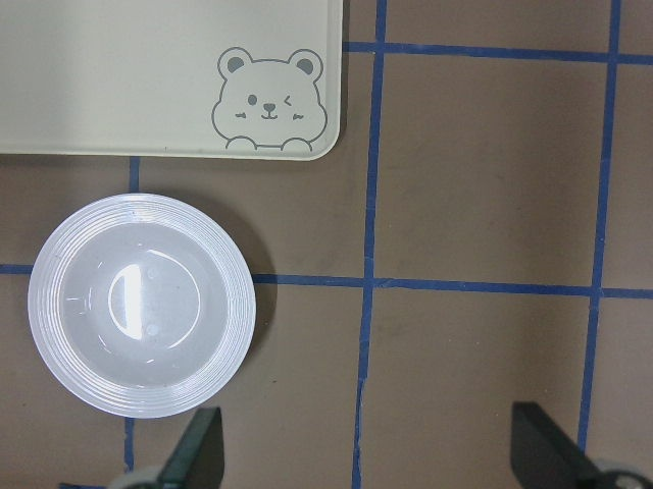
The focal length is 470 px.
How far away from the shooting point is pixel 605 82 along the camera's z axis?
0.480 m

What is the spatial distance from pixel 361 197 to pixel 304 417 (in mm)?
243

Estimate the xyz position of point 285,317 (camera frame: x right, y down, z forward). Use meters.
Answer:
(-0.050, 0.080, 0.497)

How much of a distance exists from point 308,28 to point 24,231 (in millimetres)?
360

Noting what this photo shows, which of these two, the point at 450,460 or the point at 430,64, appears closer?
the point at 430,64

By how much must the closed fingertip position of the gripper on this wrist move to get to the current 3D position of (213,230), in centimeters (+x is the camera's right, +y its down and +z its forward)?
(-12.6, -7.0, 29.8)

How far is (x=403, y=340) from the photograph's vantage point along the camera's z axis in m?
0.499

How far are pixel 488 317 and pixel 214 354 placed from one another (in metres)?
0.286

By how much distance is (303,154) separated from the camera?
483mm

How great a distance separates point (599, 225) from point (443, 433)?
275 millimetres

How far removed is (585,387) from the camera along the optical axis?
0.504 meters

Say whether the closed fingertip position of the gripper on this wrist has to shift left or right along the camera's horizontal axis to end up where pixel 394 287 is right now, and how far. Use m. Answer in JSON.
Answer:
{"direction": "right", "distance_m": 0.054}

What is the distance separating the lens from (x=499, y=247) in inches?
19.40

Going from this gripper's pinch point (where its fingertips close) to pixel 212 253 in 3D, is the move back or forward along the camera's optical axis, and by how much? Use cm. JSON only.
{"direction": "forward", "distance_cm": 30.3}

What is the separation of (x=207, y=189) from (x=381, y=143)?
185 millimetres

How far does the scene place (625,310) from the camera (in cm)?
49.8

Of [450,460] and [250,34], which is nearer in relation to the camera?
[250,34]

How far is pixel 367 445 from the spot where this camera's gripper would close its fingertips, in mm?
384

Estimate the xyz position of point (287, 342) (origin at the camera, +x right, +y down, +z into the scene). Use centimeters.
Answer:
(-4.8, 10.8, 49.9)

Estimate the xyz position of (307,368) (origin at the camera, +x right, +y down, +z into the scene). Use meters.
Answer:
(-0.027, 0.135, 0.501)

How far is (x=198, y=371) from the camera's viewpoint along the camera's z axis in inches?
18.82

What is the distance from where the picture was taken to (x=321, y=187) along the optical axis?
1.599 ft

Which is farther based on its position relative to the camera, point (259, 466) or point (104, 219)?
point (259, 466)

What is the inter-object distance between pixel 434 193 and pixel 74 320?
38.8cm

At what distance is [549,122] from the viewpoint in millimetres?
483
